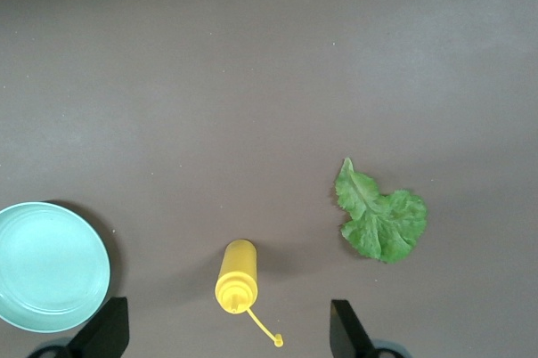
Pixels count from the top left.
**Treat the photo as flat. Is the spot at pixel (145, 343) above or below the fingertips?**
The spot at pixel (145, 343) appears below the fingertips in the photo.

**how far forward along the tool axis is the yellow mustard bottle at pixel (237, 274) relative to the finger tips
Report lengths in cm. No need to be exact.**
21 centimetres more.

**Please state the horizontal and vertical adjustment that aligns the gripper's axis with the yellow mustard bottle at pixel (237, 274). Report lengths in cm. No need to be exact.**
It's 1 centimetre left and 7 centimetres down.

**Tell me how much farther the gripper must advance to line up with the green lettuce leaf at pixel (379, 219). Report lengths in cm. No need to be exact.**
34 centimetres in the pointing direction.

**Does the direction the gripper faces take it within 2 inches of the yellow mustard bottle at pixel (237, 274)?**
No

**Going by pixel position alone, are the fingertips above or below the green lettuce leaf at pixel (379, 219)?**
In the image, the fingertips are below the green lettuce leaf at pixel (379, 219).

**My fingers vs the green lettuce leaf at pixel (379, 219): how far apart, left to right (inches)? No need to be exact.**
Best guess: 8 inches right.

